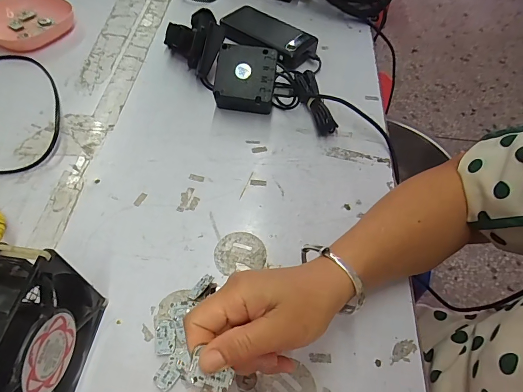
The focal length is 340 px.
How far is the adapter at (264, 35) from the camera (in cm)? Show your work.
Opposite edges: (227, 14), (315, 58)
True size ~ 16.0 cm
Size in the image = sqrt((315 - 227)**2 + (58 - 14)**2) = 98 px
Distance from the camera = focal length * true size / size in the image = 340 * 16.0 / 98 = 55.5 cm
